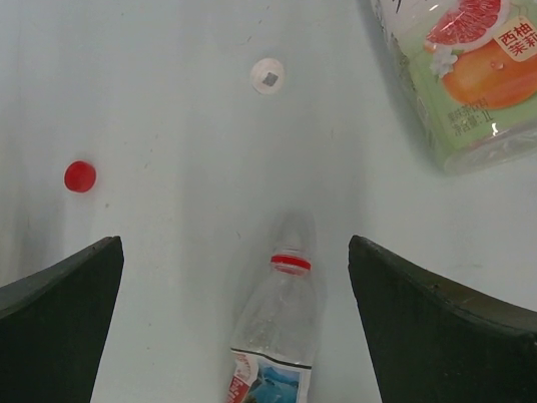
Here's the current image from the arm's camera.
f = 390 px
<question>If the red cap at x=79, y=177 got shoved toward the black strip, would it move to the right from the camera's view?</question>
<answer>yes</answer>
<question>Suppose a tracker confused the two and placed the red cap at x=79, y=177 at the black strip's location. In the image, is its error toward the left or right?</question>
<answer>right</answer>
<question>If y coordinates were measured upward from the bottom edge of the photo, which of the black strip or the red cap at x=79, y=177 would have the smaller y?</question>
<answer>the black strip</answer>
<question>Making a collage where they overlap and the real depth order is kept, which of the red cap at x=79, y=177 or the black strip goes behind?</question>
<answer>the red cap</answer>
<question>If this image were a map with north pointing down, which of the black strip or the small round white plastic cap at x=266, y=74 would lie further north?</question>
<answer>the black strip</answer>
